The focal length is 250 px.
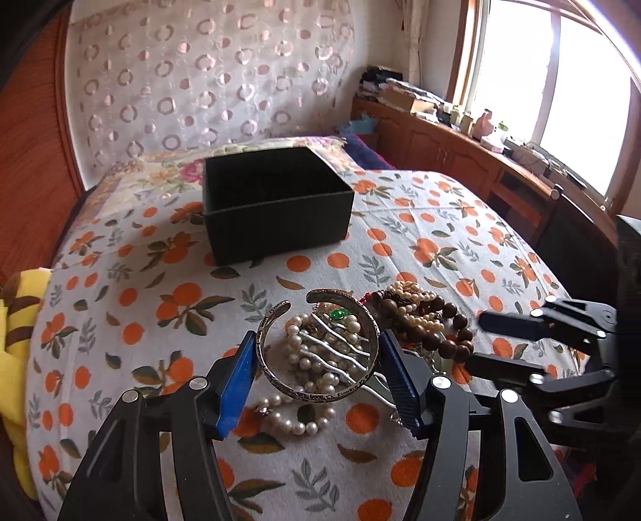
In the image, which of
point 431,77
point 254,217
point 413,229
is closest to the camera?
point 254,217

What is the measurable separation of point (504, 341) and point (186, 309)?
0.28 m

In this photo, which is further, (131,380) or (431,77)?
(431,77)

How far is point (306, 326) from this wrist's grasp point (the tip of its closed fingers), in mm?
38

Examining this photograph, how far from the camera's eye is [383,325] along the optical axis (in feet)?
0.54

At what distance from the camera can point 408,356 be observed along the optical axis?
0.09 metres

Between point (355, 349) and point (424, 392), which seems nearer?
point (424, 392)

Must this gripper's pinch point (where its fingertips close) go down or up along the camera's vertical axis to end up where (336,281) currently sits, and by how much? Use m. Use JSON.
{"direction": "up", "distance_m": 0.028}

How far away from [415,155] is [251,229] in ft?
5.45

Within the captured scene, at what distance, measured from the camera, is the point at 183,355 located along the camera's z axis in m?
0.15

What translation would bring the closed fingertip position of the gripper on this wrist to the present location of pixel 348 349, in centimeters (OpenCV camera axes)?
(1.8, 1.4, 2.1)

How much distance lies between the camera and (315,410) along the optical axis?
0.14 m

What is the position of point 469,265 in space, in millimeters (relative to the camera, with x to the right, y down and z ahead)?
(170, -8, 243)

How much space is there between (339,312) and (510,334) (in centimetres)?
12.9

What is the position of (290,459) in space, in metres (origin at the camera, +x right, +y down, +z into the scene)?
(-0.017, 0.108, 0.113)

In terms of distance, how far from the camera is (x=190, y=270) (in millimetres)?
201

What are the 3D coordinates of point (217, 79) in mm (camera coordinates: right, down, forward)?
(-778, -1464, 1319)

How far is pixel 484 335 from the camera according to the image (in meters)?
0.18

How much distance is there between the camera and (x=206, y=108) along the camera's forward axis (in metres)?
1.45

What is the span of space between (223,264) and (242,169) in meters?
0.13

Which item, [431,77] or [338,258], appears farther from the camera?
[431,77]

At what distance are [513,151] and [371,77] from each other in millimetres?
1339

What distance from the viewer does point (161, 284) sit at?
0.611 feet

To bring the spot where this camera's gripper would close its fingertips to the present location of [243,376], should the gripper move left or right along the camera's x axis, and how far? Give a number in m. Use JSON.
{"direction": "left", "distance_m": 0.031}

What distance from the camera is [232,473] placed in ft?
0.33

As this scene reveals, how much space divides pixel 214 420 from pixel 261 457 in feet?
0.26

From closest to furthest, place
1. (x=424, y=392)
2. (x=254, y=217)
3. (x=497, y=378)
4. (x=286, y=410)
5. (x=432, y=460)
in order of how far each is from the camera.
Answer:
(x=432, y=460), (x=424, y=392), (x=497, y=378), (x=286, y=410), (x=254, y=217)
